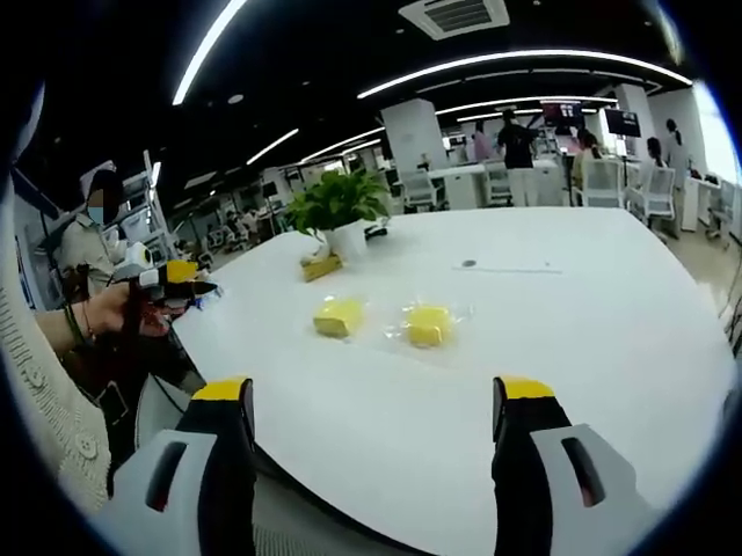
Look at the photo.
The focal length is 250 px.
**Question:** Please report the distance between the lens and the small yellowish box @ (429, 323). No need to be exact.
**Answer:** Roughly 40 cm.

**Question:** How far does the green plant lie from the point of view of this shot? No need to be exact.
**Answer:** Around 80 cm.

**Question:** What is the longest dimension of the green plant? No need to be exact.
**Answer:** I'd say 36 cm.

**Question:** What distance is there between the green plant @ (343, 199) and the small yellowish box @ (429, 323)? No need to be exact.
**Answer:** My estimate is 56 cm.

